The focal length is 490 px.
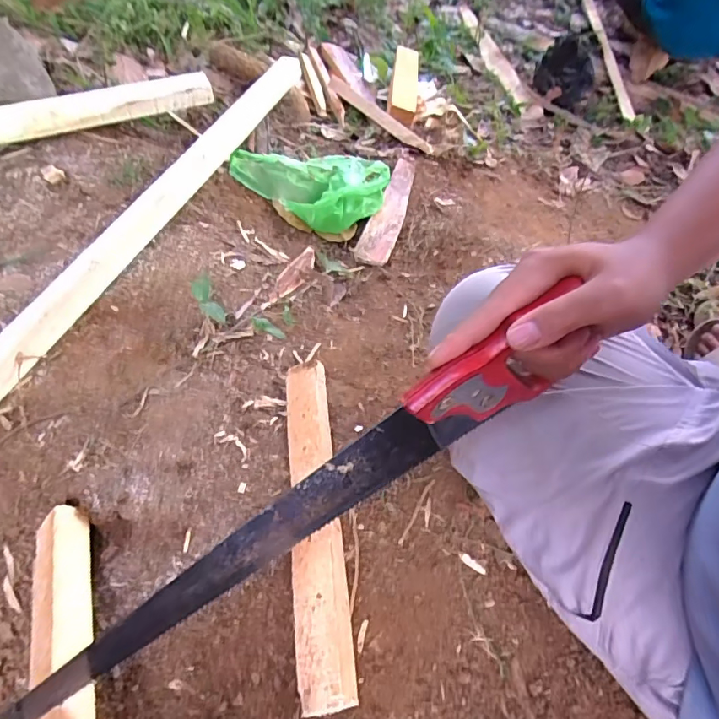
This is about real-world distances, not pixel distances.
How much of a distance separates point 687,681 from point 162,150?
847 mm

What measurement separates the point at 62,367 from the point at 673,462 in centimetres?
58.6

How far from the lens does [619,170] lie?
45.16 inches

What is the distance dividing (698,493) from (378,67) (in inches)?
45.15

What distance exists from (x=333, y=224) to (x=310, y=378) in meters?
0.34

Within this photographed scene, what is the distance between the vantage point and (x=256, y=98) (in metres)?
0.69

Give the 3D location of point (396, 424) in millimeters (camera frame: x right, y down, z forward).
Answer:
(24, 41, 312)

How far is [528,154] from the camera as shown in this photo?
3.764 ft

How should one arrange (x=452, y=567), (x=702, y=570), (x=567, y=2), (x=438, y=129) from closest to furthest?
(x=702, y=570)
(x=452, y=567)
(x=438, y=129)
(x=567, y=2)

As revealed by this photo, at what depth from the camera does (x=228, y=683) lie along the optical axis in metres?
0.41

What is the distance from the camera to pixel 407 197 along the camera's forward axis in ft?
2.85

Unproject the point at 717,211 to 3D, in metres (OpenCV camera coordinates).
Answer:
(0.253, -0.104, 0.319)

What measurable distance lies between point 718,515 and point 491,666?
236 mm

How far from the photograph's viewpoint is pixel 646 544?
1.264 ft

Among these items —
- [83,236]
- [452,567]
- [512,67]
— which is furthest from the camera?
[512,67]

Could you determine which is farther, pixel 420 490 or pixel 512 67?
pixel 512 67

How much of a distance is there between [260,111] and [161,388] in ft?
1.44

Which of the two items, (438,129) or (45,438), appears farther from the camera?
(438,129)

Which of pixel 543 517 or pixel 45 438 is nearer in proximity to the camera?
pixel 543 517

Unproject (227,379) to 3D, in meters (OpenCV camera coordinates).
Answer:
(-0.141, 0.020, 0.542)

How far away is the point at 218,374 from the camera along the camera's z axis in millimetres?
543

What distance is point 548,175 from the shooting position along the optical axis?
111.5 centimetres

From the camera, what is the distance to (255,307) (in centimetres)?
60.9
